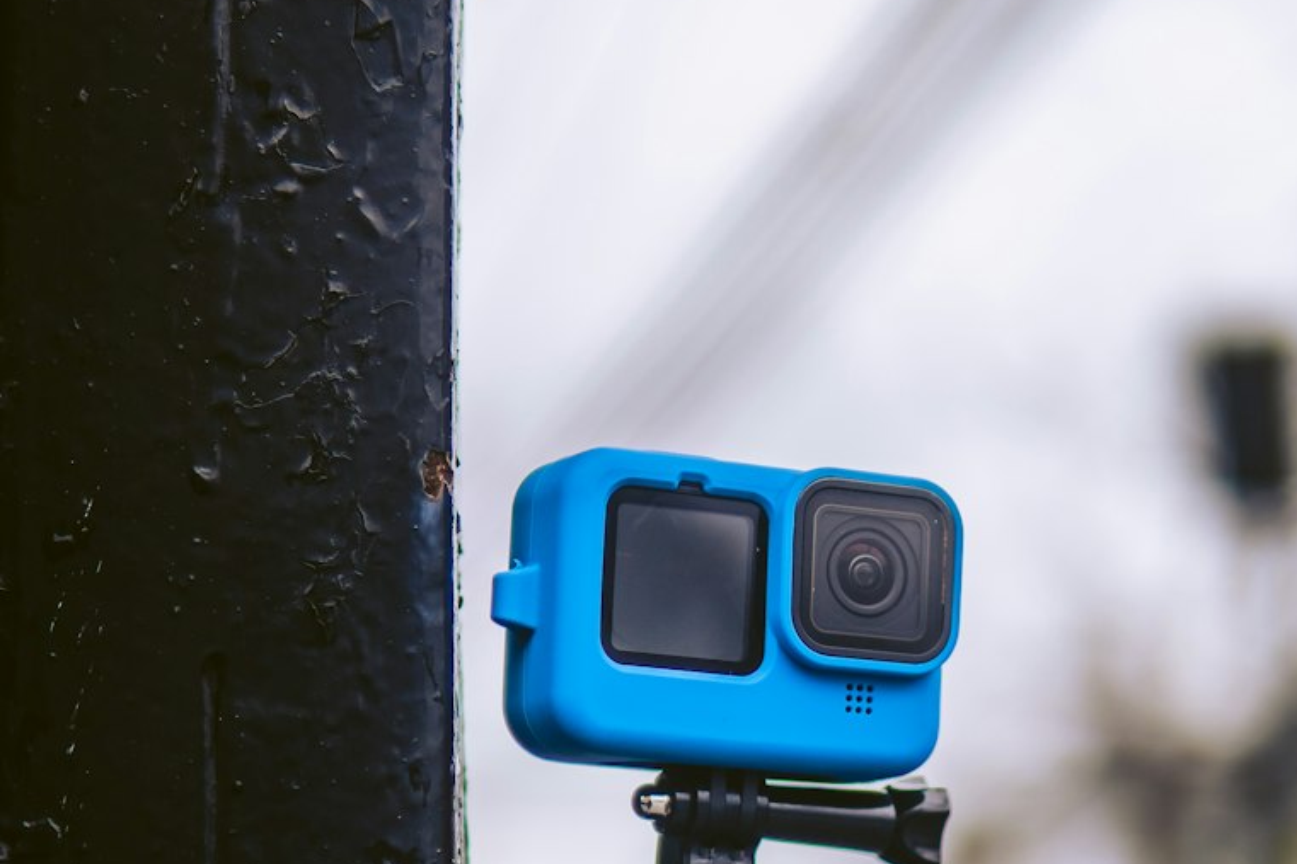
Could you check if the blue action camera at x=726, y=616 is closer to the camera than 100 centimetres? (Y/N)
Y
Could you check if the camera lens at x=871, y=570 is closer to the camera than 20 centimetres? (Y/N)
N
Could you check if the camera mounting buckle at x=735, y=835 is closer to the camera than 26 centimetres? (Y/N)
N
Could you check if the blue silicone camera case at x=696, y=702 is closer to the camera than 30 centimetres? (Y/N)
N
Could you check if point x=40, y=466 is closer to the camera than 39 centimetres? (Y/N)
N
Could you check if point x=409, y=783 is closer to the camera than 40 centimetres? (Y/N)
N
